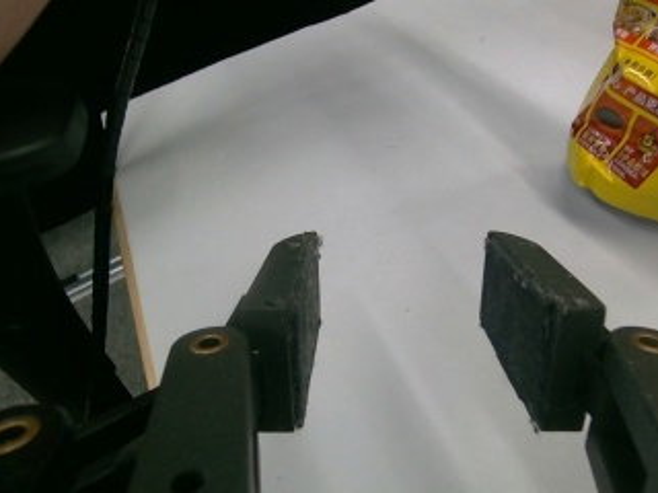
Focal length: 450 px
From the camera's viewpoint, the closer of the spot at pixel (652,235) and the spot at pixel (519,159) is the spot at pixel (652,235).
The distance from the spot at pixel (519,159) to the spot at pixel (445,198) is five centimetres.
Along the camera's viewing axis, the spot at pixel (439,52) is thirty-one centimetres out.
As for the spot at pixel (459,72) and the spot at pixel (151,356), the farther away is the spot at pixel (459,72).
Relative to the camera, the spot at pixel (626,270) sits at a depth of eighteen centimetres.
From where the picture was taken, the spot at pixel (445,198) is about twenty-three centimetres away.
